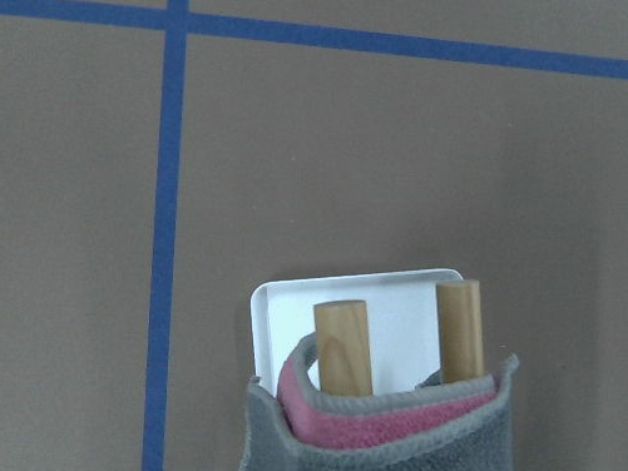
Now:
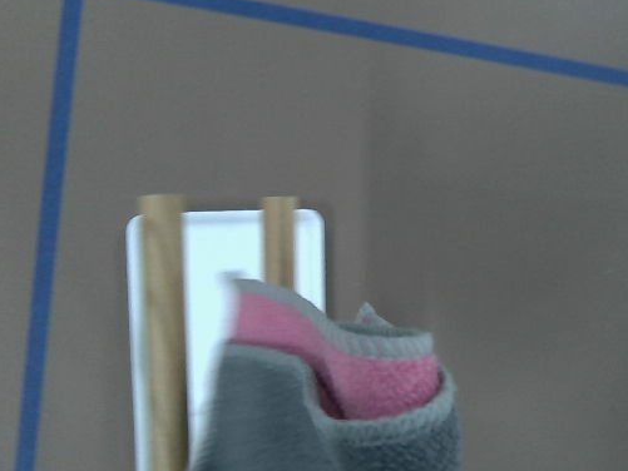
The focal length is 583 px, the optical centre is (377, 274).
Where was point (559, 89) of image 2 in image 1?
out of view
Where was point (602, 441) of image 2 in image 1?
out of view
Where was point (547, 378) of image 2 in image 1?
out of view
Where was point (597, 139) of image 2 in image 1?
out of view
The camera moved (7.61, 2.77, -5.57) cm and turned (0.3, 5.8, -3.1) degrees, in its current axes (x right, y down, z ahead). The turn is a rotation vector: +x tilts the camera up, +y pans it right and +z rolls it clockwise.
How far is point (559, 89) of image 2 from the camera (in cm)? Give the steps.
Same point in image 1: out of view, so can't triangulate
Depth ≈ 39.2 cm
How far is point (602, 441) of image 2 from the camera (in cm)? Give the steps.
Same point in image 1: out of view, so can't triangulate
Depth ≈ 41.4 cm
